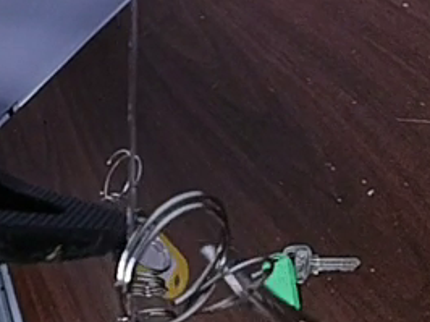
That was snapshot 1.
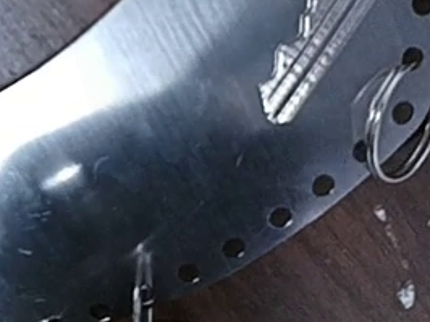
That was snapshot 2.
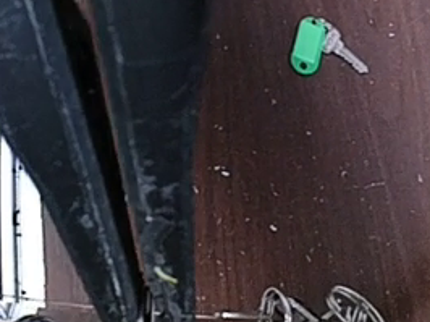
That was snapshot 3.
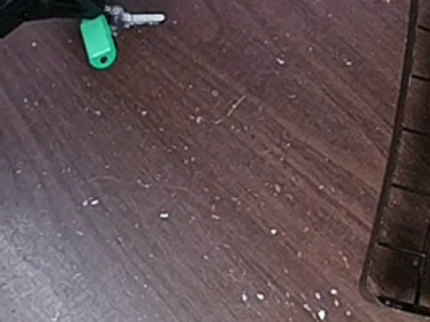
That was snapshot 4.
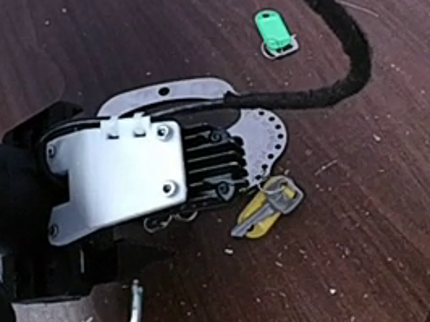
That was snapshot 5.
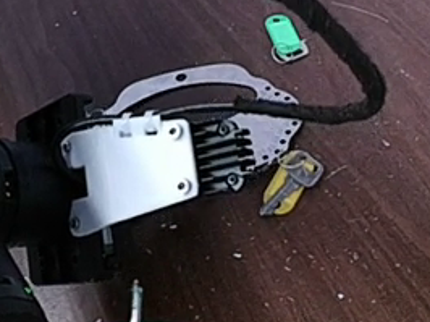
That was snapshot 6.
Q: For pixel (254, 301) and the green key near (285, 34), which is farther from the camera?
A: Of the two, pixel (254, 301) and the green key near (285, 34), the farther is the green key near (285, 34).
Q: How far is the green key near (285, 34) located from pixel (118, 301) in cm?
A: The distance separating the green key near (285, 34) and pixel (118, 301) is roughly 25.4 cm.
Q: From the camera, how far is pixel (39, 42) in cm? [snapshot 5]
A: Relative to the camera, pixel (39, 42) sits at a depth of 50.4 cm.
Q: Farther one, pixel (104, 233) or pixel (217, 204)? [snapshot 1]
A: Out of pixel (104, 233) and pixel (217, 204), the one further from the camera is pixel (217, 204).
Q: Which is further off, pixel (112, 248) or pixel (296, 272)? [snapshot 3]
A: Of pixel (112, 248) and pixel (296, 272), the more remote from the camera is pixel (296, 272).
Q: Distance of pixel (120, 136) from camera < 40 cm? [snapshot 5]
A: Yep
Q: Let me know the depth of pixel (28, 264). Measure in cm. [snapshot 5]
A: Looking through the camera, pixel (28, 264) is about 26.1 cm away.
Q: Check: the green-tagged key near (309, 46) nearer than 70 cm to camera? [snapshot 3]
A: Yep
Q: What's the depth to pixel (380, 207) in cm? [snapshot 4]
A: Relative to the camera, pixel (380, 207) sits at a depth of 32.5 cm.
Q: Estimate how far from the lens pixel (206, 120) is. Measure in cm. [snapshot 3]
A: Pixel (206, 120) lies at roughly 38.2 cm from the camera.
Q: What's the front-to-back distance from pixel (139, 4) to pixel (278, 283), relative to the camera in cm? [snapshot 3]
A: From the camera, pixel (278, 283) is more distant than pixel (139, 4) by 30.1 cm.
